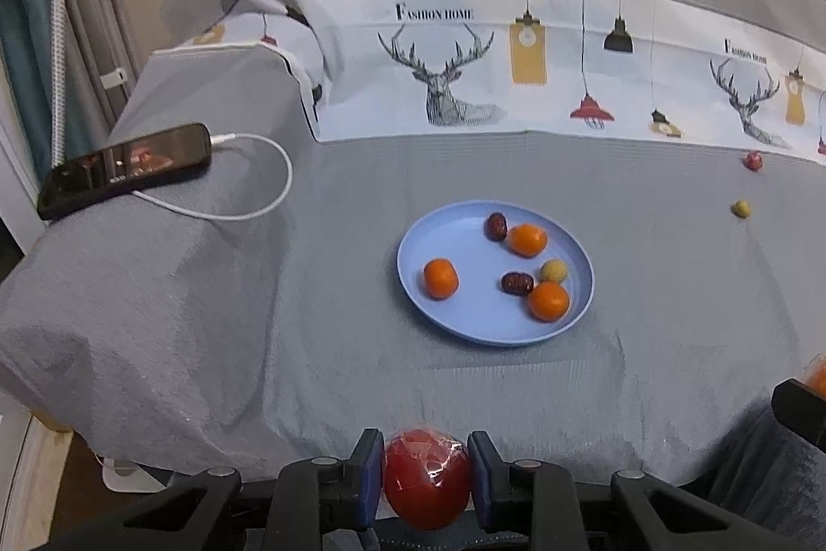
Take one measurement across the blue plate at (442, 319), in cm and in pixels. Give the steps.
Physical size ≈ 19.6 cm
Edge pixels: (403, 235), (584, 311)
Apparent size = sqrt((584 - 403)^2 + (311 - 235)^2) = 196 px
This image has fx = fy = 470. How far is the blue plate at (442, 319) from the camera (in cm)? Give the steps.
Depth = focal length * physical size / apparent size = 470 * 19.6 / 196 = 47.0 cm
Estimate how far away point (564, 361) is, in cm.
41.6
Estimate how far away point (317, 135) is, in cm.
63.5
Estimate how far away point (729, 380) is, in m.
0.399
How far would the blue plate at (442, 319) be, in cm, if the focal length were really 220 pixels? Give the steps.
Depth = focal length * physical size / apparent size = 220 * 19.6 / 196 = 22.0 cm
